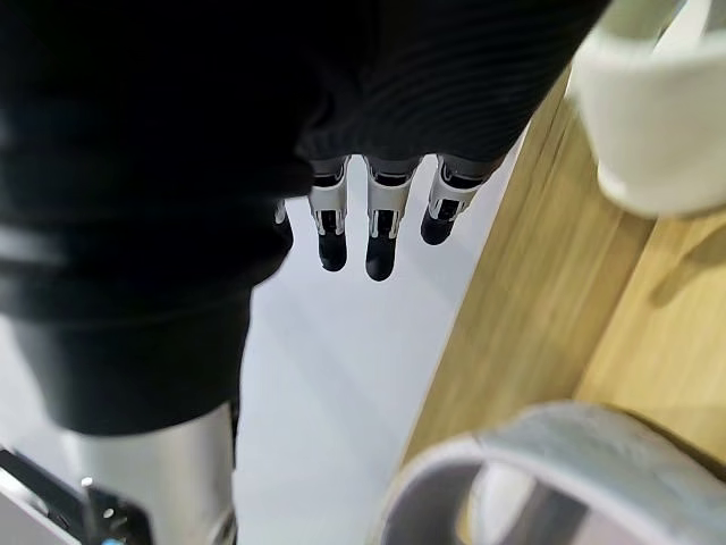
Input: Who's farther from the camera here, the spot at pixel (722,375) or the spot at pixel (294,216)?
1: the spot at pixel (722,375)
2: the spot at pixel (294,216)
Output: 2
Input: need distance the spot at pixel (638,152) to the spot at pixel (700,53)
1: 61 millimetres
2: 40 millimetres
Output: 2
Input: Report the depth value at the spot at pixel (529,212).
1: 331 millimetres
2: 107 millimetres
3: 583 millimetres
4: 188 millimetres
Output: 4
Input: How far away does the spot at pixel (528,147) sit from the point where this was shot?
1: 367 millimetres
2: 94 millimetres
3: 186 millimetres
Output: 3
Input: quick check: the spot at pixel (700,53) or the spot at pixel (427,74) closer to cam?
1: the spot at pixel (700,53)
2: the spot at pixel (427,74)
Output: 2
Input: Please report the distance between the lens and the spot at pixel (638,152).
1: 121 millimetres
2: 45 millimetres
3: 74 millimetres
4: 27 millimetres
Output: 1
